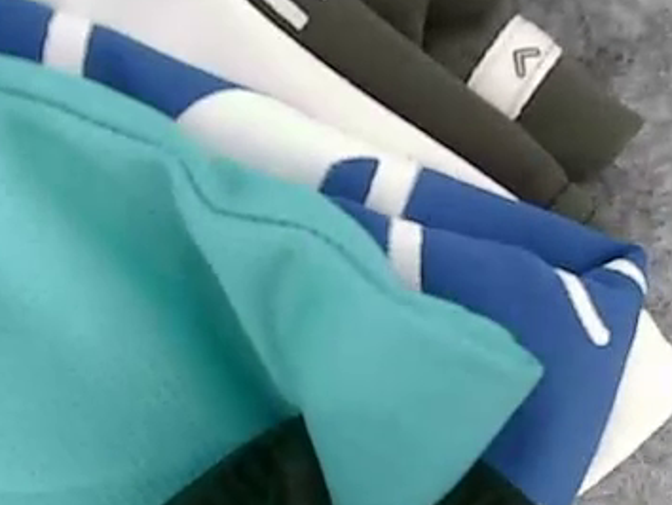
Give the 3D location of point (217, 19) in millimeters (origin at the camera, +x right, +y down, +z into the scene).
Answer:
(-17, -33, 128)

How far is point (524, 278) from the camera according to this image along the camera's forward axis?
123 mm

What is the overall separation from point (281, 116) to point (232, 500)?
54 mm

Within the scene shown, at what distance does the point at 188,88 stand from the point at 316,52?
0.020 m

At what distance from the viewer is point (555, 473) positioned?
125mm

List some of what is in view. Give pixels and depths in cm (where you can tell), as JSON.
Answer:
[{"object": "blue shirt", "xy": [496, 249]}, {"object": "teal shirt", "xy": [21, 270], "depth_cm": 12.4}]

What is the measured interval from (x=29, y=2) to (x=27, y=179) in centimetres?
2.5

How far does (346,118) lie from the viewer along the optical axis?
0.425 ft

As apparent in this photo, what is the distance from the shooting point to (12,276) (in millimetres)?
125

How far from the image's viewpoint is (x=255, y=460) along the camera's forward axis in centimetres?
12.1

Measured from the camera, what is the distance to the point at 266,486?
11.5cm

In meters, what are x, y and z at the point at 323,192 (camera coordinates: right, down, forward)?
(-0.002, -0.008, 0.123)

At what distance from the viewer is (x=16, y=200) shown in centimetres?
12.1

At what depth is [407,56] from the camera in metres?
0.132

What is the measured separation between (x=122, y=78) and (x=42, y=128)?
13mm
